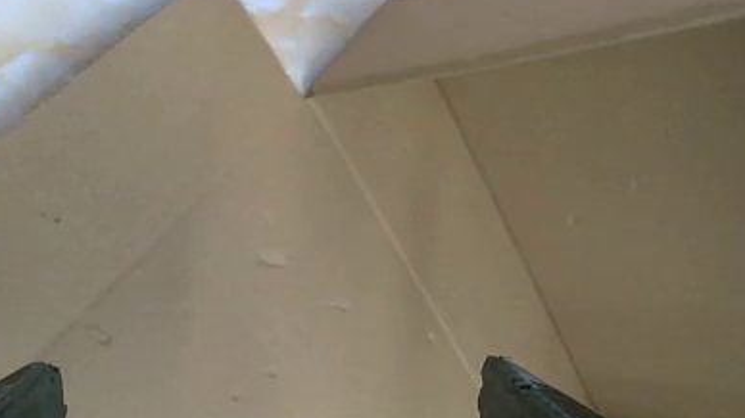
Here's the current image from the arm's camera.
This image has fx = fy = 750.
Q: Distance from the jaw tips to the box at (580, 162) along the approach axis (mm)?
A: 139 mm
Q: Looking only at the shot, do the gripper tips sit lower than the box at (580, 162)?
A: yes
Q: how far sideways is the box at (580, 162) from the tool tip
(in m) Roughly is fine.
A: right 0.12 m
